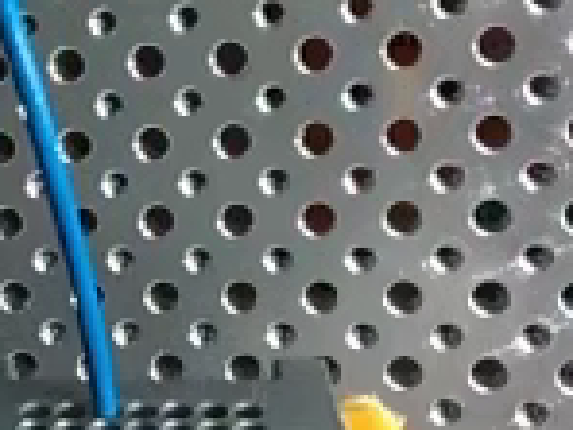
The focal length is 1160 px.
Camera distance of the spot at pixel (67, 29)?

Around 28.2cm.

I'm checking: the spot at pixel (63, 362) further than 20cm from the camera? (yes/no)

yes

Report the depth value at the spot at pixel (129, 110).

The camera is 28.6cm from the spot at pixel (129, 110).

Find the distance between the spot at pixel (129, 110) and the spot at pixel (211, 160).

It's about 2.4cm.

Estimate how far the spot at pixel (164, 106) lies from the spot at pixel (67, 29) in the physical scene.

Best guess: 3.0cm.

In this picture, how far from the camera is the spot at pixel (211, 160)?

The spot at pixel (211, 160) sits about 28.8cm away.

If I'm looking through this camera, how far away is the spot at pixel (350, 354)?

The depth is 29.8cm.

